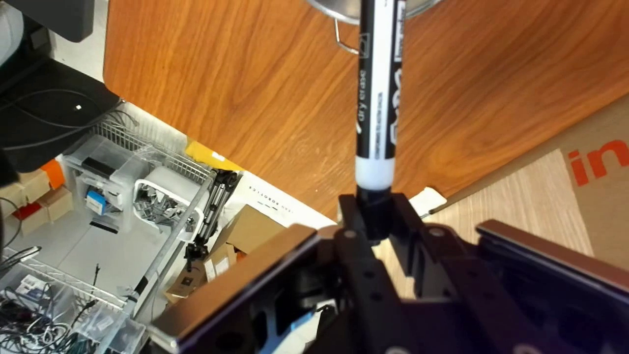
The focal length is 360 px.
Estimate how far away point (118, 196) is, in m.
1.382
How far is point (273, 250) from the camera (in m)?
0.111
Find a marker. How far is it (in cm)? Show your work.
Location: (379, 114)
Endpoints: (358, 98), (399, 101)
Span in the image = √((399 − 358)² + (101 − 98)²) = 41 px
Actual span ≈ 1.6 cm
Depth = focal length × actual span / span in the image = 360 × 1.6 / 41 = 14.0 cm
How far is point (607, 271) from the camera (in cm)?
9.8
